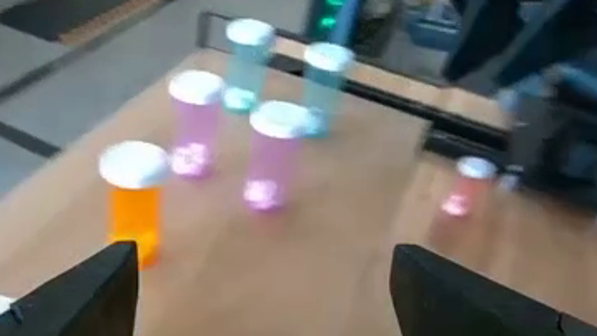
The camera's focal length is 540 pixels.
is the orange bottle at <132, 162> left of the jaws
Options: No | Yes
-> Yes
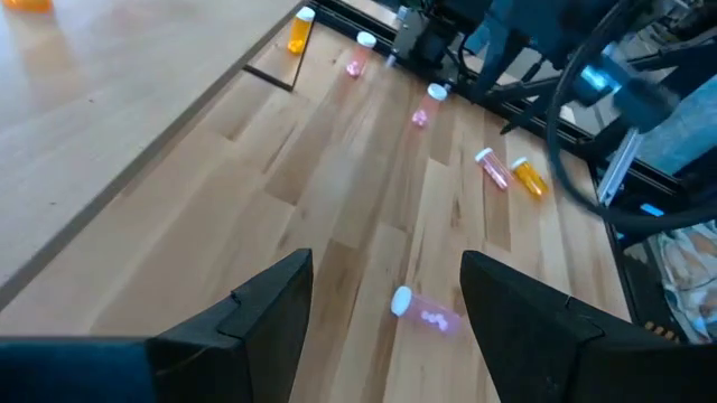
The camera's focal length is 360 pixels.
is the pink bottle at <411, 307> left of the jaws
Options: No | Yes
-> No
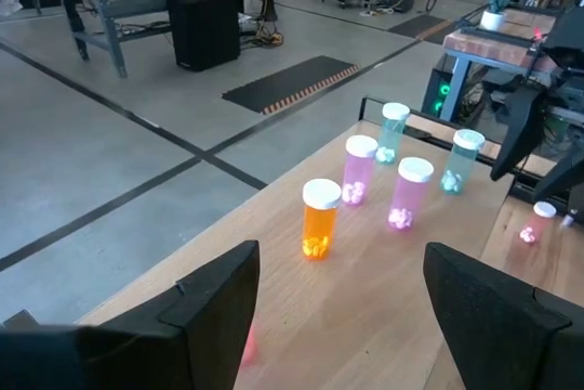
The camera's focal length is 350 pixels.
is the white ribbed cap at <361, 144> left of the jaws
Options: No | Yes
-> No
